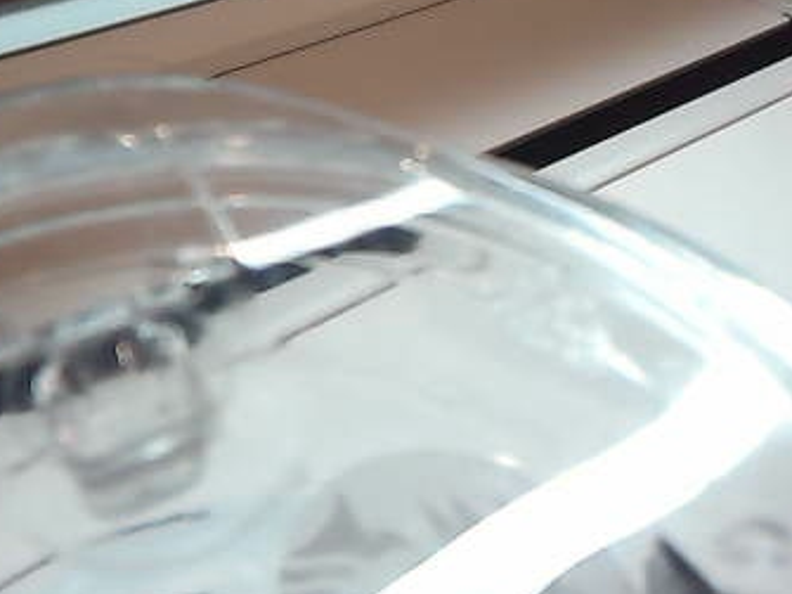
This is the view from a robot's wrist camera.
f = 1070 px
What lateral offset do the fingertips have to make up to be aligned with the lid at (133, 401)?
left: 2.9 cm
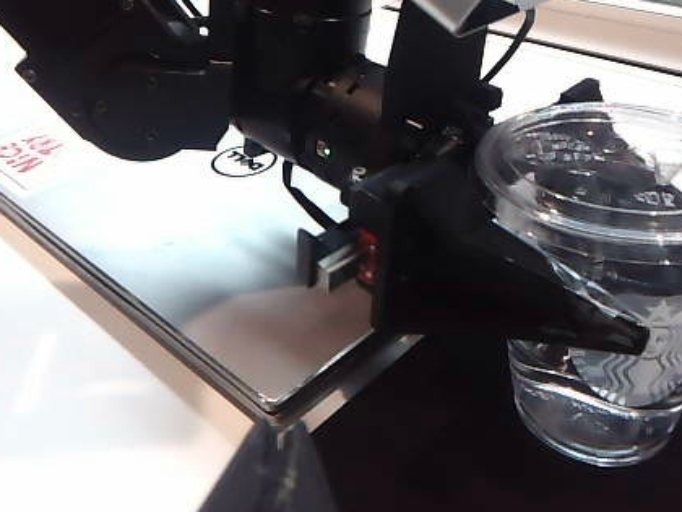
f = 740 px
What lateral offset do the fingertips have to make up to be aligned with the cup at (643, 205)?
right: 9.0 cm
